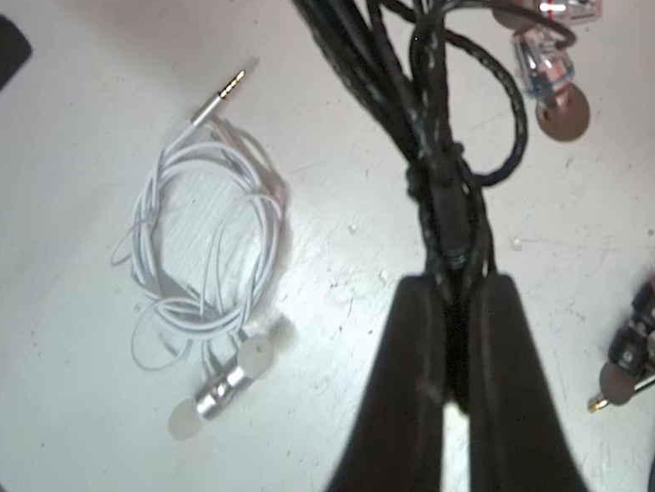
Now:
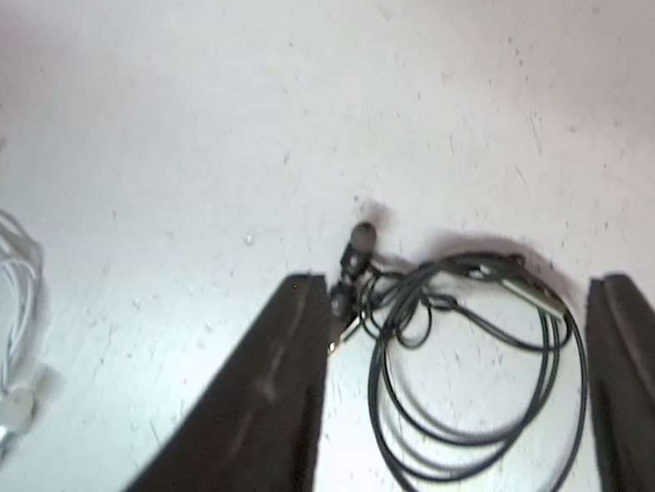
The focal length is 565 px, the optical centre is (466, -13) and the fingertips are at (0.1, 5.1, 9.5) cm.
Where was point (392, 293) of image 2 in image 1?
out of view
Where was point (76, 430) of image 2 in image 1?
[307, 392]
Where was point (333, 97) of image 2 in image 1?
[634, 104]
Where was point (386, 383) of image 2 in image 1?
out of view
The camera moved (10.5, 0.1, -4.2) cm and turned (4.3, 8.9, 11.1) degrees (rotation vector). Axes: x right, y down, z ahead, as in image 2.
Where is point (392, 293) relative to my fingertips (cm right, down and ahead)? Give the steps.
Same point in image 1: out of view, so can't triangulate
Depth ≈ 24.4 cm
Right of the camera ≈ -3.2 cm
Down from the camera ≈ 12.3 cm
Offset = (right, down, depth) - fingertips = (-3.2, 12.3, 24.4) - (0.1, 5.1, 9.5) = (-3.3, 7.2, 14.9) cm
Between the fingers? no
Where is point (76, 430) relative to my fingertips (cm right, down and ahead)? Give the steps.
Same point in image 1: (307, 392)
Lens distortion: small
Corrected for the turn = (307, 392) rotated by (-4.3, -8.9, -11.1) degrees = (291, 518)
Shift in x = 291 - 76 = 215 px
Pixels from centre = 291 - 466 = -175 px
Depth = (focal length × move right - pixels from centre × move ahead) / shift = (565 × 10.5 - (-175) × (-4.2)) / 215 = (5932.5 - 735) / 215 = 5197.5 / 215 = 24.2 cm
Right of the camera ≈ -16.7 cm
Down from the camera ≈ 17.7 cm
Offset = (right, down, depth) - fingertips = (-16.7, 17.7, 24.2) - (0.1, 5.1, 9.5) = (-16.8, 12.6, 14.7) cm
Between the fingers? no
